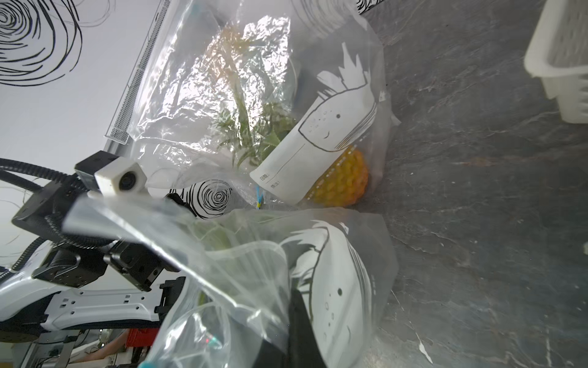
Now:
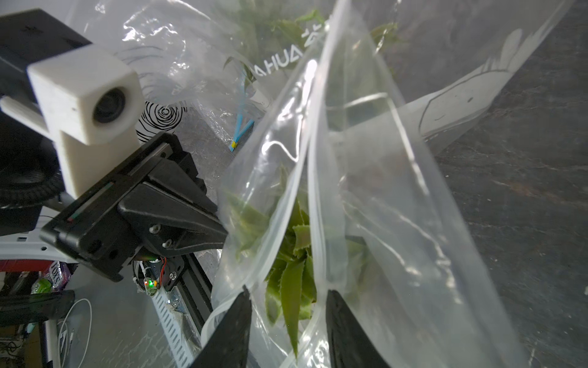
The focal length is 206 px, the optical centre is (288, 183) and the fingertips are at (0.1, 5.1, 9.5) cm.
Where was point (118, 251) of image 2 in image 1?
[144, 267]
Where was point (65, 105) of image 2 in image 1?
[107, 185]
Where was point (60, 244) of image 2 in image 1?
[113, 262]
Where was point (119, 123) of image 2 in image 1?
[134, 188]
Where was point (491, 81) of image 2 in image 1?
[342, 100]
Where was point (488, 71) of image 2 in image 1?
[330, 96]
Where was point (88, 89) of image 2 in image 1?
[115, 175]
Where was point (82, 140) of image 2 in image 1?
[115, 199]
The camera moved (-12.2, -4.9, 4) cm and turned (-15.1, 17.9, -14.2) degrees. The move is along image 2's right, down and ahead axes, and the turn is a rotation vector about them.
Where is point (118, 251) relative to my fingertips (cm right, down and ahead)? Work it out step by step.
Match in image 1: (144, 267)
Lens distortion: small
With the camera's turn undone = (144, 267) rotated by (15.1, -17.9, 14.2) degrees = (15, 170)
Parallax in x = 15 − 118 = -103 px
Pixels from centre = 15 − 288 = -273 px
Depth = (focal length × move right − pixels from centre × move ahead) / parallax = (206 × (-12.2) − (-273) × 4) / (-103) = (-2513.2 − (-1092)) / (-103) = -1421.2 / (-103) = 13.8 cm
Right of the camera ≈ -11.4 cm
Down from the camera ≈ 4.3 cm
Offset = (right, down, depth) − fingertips = (-11.4, 4.3, 13.8) − (0.1, 5.1, 9.5) = (-11.5, -0.8, 4.3) cm
Between the fingers? no
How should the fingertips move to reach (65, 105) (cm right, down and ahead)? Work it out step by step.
Match in image 1: (107, 185)
Lens distortion: small
With the camera's turn undone = (107, 185) rotated by (15.1, -17.9, 14.2) degrees = (-67, 33)
Parallax in x = -67 − 65 = -132 px
Pixels from centre = -67 − 288 = -355 px
Depth = (focal length × move right − pixels from centre × move ahead) / parallax = (206 × (-12.2) − (-355) × 4) / (-132) = (-2513.2 − (-1420)) / (-132) = -1093.2 / (-132) = 8.3 cm
Right of the camera ≈ -9.0 cm
Down from the camera ≈ -2.9 cm
Offset = (right, down, depth) − fingertips = (-9.0, -2.9, 8.3) − (0.1, 5.1, 9.5) = (-9.1, -8.0, -1.2) cm
Between the fingers? no
